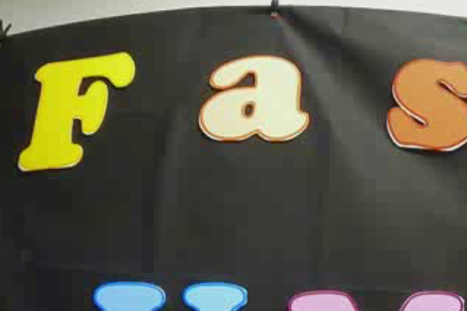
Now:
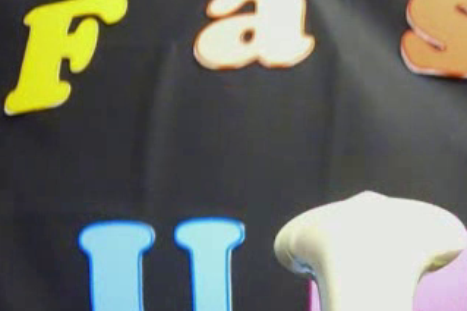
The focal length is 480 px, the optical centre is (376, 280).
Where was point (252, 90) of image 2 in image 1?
[252, 162]
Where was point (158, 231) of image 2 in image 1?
[169, 292]
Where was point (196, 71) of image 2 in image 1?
[202, 141]
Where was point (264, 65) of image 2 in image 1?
[263, 138]
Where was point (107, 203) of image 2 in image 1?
[120, 263]
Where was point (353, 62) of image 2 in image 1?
[344, 135]
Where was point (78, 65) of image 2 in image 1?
[89, 127]
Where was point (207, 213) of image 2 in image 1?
[212, 277]
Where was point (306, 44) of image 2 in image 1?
[302, 120]
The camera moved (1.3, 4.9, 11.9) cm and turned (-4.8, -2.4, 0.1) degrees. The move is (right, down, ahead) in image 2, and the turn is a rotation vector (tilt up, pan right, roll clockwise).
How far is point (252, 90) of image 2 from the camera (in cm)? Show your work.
Same point in image 1: (252, 162)
Lens distortion: too large to triangulate
Estimated depth ≈ 82.8 cm
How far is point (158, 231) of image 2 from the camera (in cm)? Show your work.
Same point in image 1: (169, 292)
Lens distortion: too large to triangulate
Estimated depth ≈ 80.8 cm
